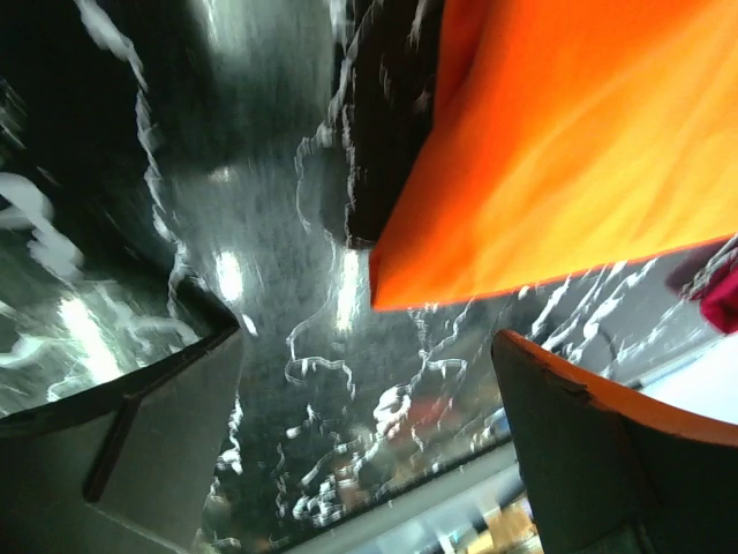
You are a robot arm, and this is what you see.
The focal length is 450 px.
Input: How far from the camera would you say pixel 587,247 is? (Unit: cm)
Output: 15.8 centimeters
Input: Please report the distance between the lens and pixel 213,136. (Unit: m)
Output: 0.099 meters
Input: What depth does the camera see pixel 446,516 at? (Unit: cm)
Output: 66.0 centimeters
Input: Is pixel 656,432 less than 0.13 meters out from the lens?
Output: Yep
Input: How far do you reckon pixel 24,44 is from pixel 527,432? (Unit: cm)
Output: 13.3 centimeters
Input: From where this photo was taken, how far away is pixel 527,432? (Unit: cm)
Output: 11.6 centimeters
